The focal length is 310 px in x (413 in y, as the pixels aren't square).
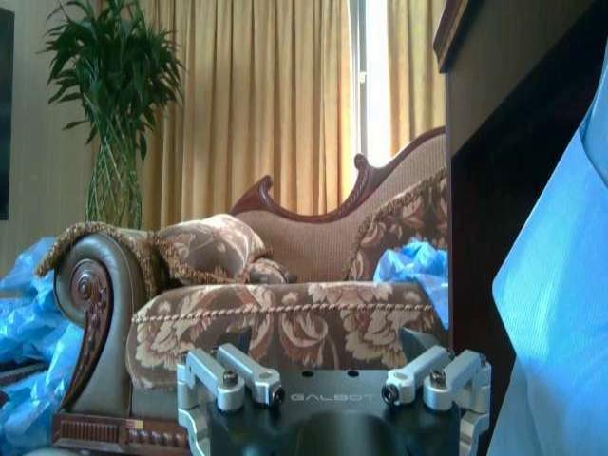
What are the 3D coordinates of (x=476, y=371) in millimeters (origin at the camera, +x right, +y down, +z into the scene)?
(80, 49, 144)

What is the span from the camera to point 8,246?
2092 millimetres

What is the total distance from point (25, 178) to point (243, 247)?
77.68 inches

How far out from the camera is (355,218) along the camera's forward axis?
1.791 m

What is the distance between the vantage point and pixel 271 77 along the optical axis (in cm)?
262.4

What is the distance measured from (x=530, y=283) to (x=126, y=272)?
3.578 ft

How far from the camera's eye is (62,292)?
39.39 inches

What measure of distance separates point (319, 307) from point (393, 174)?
116.4 cm

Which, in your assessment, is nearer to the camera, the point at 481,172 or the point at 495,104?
the point at 495,104

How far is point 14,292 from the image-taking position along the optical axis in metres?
1.368

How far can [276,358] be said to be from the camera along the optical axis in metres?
0.820

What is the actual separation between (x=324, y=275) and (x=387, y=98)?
4.412 feet

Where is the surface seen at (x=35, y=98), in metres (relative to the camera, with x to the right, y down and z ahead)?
(-2.007, -0.748, 2.267)

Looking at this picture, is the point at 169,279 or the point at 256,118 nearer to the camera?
the point at 169,279

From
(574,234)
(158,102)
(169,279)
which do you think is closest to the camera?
(574,234)

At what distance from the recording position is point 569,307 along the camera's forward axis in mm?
136

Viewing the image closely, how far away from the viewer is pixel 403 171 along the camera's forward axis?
5.901 ft

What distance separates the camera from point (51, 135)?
93.10 inches

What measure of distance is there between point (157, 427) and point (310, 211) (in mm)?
1783

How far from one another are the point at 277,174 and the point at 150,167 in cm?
120.9

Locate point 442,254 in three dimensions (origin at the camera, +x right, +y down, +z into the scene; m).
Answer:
(0.533, 0.061, 1.215)

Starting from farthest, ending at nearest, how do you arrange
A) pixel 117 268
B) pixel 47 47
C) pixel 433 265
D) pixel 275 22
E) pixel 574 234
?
pixel 275 22 → pixel 47 47 → pixel 433 265 → pixel 117 268 → pixel 574 234
